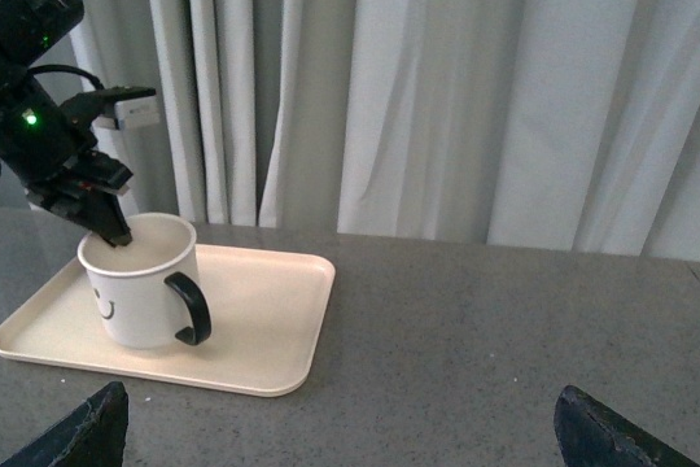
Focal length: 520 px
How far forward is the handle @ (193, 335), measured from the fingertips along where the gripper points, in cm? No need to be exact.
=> Around 28cm
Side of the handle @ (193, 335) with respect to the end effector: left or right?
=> Left
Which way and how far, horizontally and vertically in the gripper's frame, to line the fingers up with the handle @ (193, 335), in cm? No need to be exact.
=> 10cm left, then 18cm down
